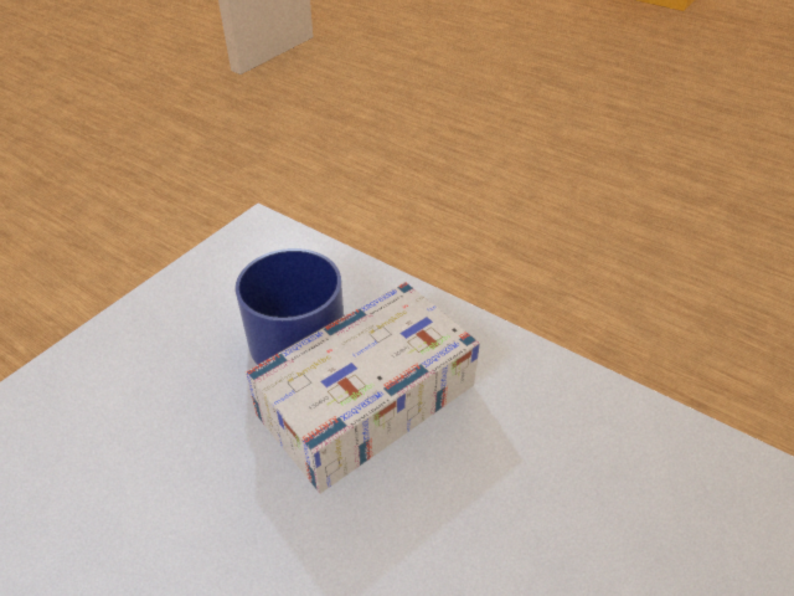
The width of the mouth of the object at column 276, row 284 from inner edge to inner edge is 9.5cm.
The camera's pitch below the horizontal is 45°.
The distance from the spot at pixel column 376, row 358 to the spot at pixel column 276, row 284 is 16.6cm.
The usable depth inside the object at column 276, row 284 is 8.0cm.
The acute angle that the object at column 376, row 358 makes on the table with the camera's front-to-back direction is 50°.
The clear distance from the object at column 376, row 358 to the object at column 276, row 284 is 0.5cm.
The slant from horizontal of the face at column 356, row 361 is 0°.
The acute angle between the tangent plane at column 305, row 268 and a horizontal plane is 90°.
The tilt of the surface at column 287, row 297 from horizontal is 90°.
